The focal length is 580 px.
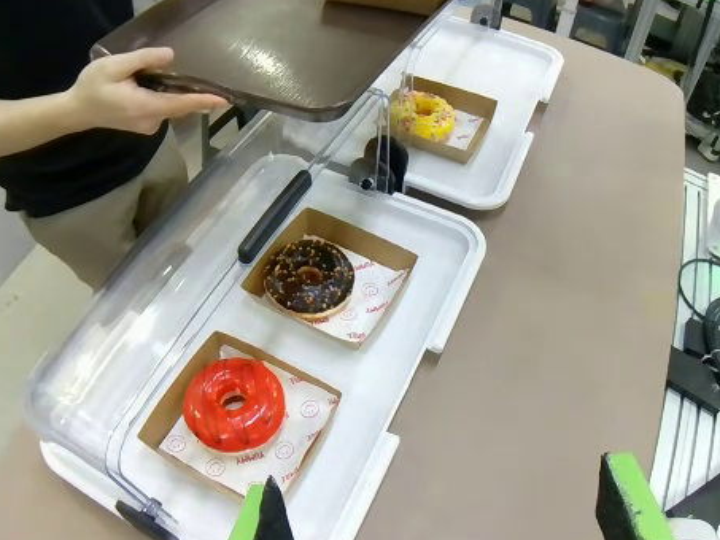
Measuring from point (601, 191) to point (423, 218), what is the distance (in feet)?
0.902

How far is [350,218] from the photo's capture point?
2.190 feet

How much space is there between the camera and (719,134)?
89.70 inches

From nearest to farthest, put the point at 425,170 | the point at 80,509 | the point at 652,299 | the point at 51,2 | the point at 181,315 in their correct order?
the point at 181,315
the point at 80,509
the point at 51,2
the point at 652,299
the point at 425,170

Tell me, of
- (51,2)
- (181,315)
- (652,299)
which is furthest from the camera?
(652,299)

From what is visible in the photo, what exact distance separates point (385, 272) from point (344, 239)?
60mm

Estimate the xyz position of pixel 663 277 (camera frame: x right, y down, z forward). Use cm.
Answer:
(38.2, 0.4, 65.6)

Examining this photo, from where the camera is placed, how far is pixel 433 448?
51.3cm

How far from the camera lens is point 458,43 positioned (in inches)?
37.00

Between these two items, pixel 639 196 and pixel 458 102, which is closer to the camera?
pixel 639 196

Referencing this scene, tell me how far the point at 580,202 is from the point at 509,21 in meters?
0.509

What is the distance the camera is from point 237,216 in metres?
0.431

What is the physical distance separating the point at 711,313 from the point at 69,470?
892mm

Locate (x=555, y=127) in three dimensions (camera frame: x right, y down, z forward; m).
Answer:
(0.293, -0.219, 0.821)

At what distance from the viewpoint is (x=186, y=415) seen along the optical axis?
48.7 centimetres

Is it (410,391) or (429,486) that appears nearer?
(429,486)

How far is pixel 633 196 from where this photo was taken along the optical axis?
743 mm

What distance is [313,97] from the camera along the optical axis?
1.544ft

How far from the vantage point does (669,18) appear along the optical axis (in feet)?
8.992

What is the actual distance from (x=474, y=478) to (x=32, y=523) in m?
0.419

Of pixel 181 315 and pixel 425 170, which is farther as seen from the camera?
pixel 425 170

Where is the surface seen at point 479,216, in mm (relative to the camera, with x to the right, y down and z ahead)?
(146, -66, 695)

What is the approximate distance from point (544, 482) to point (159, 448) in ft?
1.178
